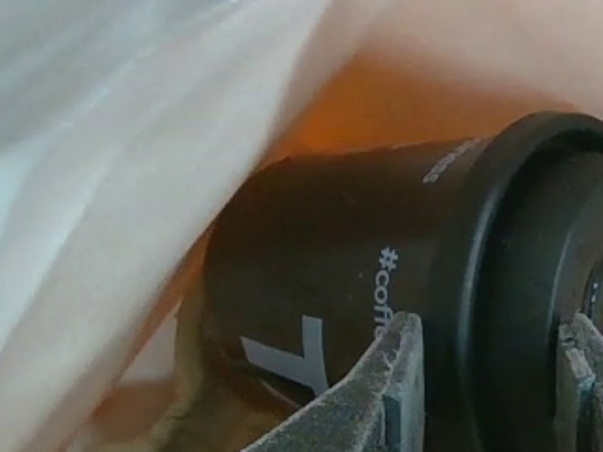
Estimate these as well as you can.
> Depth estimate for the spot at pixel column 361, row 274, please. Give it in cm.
Roughly 16.2 centimeters
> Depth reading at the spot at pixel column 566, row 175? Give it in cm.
Roughly 14.7 centimeters
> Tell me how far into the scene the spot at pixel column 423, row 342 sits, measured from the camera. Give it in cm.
Roughly 13.4 centimeters
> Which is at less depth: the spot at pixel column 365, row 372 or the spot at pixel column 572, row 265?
The spot at pixel column 365, row 372
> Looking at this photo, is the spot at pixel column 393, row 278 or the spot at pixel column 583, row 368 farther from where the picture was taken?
The spot at pixel column 393, row 278
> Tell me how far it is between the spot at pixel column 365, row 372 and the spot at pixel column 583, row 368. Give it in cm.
Roughly 3.0 centimeters
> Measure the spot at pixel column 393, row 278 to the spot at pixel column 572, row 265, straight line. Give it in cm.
Roughly 3.4 centimeters
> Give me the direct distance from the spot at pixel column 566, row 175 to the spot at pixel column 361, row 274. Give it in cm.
Roughly 4.4 centimeters
